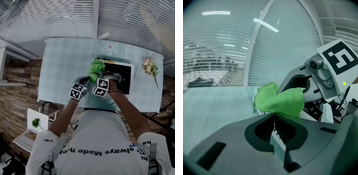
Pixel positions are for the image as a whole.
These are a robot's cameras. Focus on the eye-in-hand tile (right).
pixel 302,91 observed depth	3.9 inches
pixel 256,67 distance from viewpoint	16.5 inches
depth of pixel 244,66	13.4 inches
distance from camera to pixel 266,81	20.8 inches
